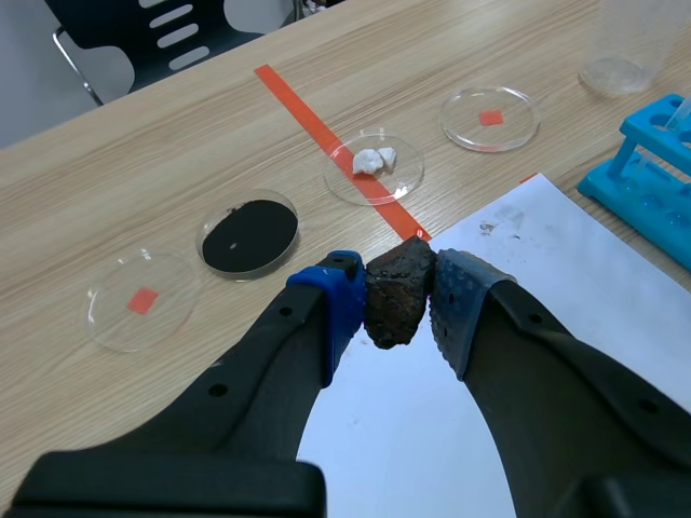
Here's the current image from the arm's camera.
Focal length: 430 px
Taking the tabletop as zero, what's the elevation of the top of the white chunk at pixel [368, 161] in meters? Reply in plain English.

It reaches 0.016 meters.

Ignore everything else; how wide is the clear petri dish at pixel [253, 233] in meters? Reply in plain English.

0.087 meters wide.

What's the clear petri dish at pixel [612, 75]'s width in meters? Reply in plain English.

Somewhere near 0.034 meters.

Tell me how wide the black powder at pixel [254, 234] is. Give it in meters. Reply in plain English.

I'd put it at 0.079 meters.

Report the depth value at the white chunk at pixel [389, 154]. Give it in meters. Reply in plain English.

Somewhere near 0.383 meters.

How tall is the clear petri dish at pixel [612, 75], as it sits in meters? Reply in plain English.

It's 0.032 meters tall.

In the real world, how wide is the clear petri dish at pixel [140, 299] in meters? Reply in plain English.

That'd be about 0.091 meters.

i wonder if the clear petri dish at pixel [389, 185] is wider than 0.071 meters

Yes

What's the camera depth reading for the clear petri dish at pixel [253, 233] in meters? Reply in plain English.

0.362 meters, roughly.

